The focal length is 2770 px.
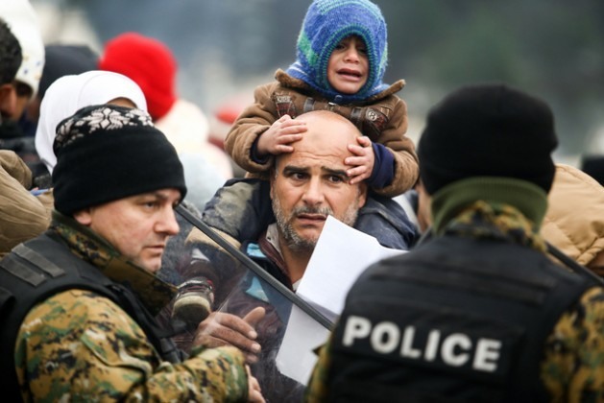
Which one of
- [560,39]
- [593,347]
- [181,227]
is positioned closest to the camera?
[593,347]

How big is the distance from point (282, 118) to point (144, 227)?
248cm

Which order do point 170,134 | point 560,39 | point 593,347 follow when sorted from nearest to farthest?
point 593,347
point 170,134
point 560,39

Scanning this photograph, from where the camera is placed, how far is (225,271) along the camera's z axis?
34.0 ft

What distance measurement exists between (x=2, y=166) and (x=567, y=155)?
1427cm

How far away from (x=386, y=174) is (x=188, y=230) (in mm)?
1176

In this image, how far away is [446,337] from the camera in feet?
23.2

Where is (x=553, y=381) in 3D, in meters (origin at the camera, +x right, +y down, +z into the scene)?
(0.63, 0.45, 6.91)

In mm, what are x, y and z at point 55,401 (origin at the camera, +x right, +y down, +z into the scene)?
(-711, 577, 7992)

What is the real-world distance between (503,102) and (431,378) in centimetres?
81

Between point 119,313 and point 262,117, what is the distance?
3610 millimetres

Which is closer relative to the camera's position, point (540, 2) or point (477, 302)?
point (477, 302)

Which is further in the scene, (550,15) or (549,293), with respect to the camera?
(550,15)

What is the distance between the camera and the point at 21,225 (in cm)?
1026

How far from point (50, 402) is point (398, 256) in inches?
47.6

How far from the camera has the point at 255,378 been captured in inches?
384

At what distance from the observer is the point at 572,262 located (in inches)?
344

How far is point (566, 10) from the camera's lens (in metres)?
27.7

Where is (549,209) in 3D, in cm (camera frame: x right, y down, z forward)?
(93, 3, 1045)

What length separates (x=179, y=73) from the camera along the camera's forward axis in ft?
80.2

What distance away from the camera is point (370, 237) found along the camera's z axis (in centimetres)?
1062

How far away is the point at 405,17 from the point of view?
2639 cm

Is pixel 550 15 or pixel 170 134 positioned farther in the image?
pixel 550 15
